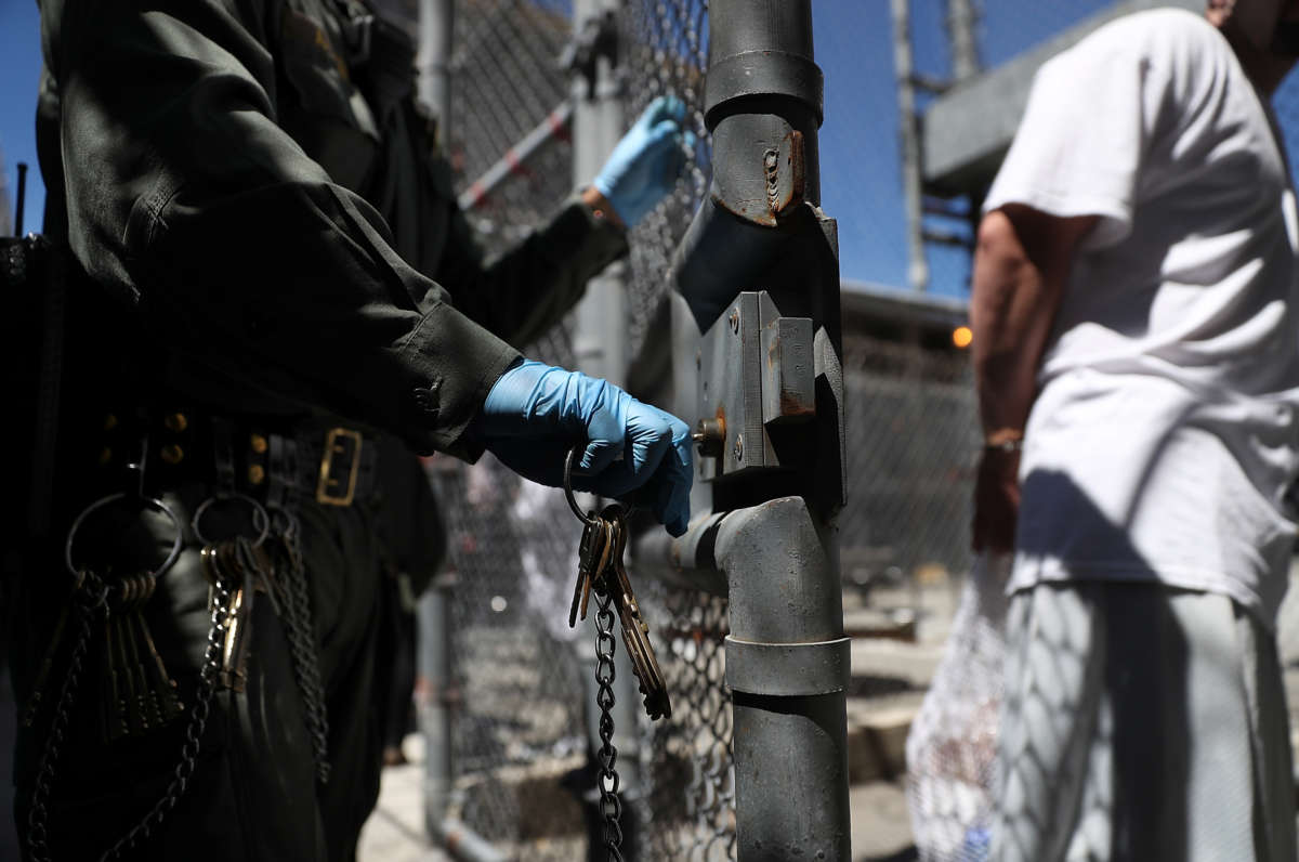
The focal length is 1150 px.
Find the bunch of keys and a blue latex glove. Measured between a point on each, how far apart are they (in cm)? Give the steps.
Bunch of keys: pixel (618, 588), depth ≈ 60.5 cm
Blue latex glove: pixel (598, 423), depth ≈ 62.6 cm
Gap across the image ≈ 8.7 cm
Depth gap = 62.6 - 60.5 = 2.1 cm
Total distance = √(gap across the image² + depth gap²) = √(8.7² + 2.1²) = 8.9 cm
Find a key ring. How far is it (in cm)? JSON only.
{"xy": [109, 503], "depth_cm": 76.9}
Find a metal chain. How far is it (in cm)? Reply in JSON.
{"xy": [304, 648], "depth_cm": 82.1}
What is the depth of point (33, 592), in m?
0.787
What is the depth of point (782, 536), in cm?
60.2
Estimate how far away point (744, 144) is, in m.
0.620
